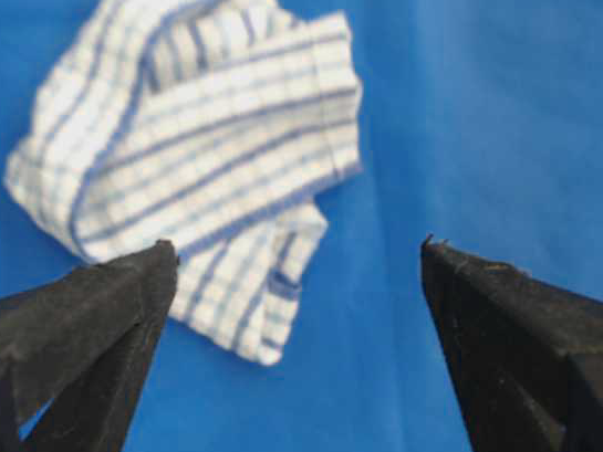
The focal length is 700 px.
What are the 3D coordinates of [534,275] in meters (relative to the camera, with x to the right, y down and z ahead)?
(0.125, 0.027, 0.379)

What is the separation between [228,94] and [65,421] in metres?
0.238

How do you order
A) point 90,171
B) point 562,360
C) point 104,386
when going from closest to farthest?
point 562,360 < point 104,386 < point 90,171

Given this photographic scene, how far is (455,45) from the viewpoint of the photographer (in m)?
0.401

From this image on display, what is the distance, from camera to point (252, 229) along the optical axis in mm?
353

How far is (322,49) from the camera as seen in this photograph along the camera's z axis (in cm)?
34.9

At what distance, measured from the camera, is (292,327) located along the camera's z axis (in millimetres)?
368

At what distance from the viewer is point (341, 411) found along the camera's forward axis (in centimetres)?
36.4

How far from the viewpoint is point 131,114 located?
0.342 metres

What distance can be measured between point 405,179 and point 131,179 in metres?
0.146

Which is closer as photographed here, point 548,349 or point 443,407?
point 548,349

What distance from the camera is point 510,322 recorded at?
0.110 meters

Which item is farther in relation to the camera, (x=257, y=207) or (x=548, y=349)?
(x=257, y=207)

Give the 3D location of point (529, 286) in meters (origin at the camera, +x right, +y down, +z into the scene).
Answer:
(0.040, 0.011, 0.124)

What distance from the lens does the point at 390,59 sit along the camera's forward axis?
0.397 metres

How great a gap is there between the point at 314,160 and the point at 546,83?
14.4 centimetres

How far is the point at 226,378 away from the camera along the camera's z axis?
1.195 feet

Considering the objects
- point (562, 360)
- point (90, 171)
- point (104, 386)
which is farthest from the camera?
point (90, 171)

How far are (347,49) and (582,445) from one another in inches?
11.34

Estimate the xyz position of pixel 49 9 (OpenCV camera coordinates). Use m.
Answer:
(-0.142, -0.122, 0.393)

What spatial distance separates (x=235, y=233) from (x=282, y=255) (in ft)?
0.091

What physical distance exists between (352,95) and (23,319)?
26.8 cm
